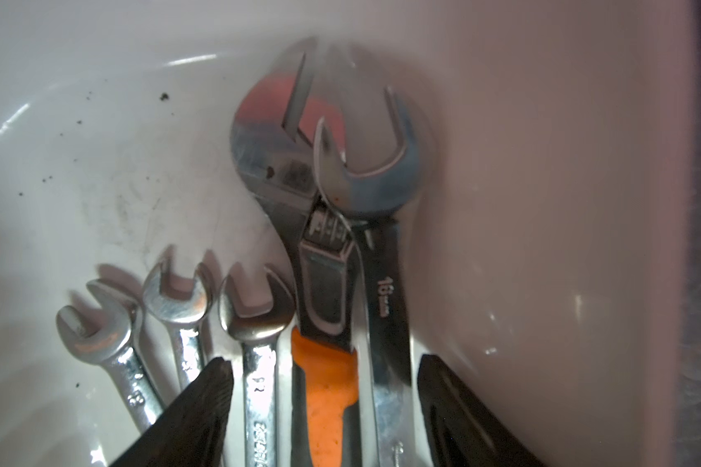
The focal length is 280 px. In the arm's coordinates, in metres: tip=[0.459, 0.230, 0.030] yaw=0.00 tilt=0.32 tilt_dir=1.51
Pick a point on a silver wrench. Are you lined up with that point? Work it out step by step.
Silver wrench: at (179, 308)
Spot straight below the gripper: (323, 373)
Offset right in the image: about -0.053 m
Offset up in the image: about 0.018 m
Image right, in the arm's axes = (cos(yaw), sin(yaw)) = (cos(0.00), sin(0.00)) = (1.000, 0.000)
Image up, in the arm's axes = (-sin(yaw), cos(yaw)) = (0.000, 1.000)
Move = offset right * image right + offset up * image up = -0.053 * (1.000, 0.000) + 0.018 * (0.000, 1.000) = (-0.053, 0.018) m
New position = tip + move = (0.459, 0.230) + (-0.053, 0.018) = (0.406, 0.248) m
Distance to move = sqrt((-0.053)^2 + 0.018^2) = 0.056 m
Lined up (within 0.02 m)? 0.056 >= 0.02, so no
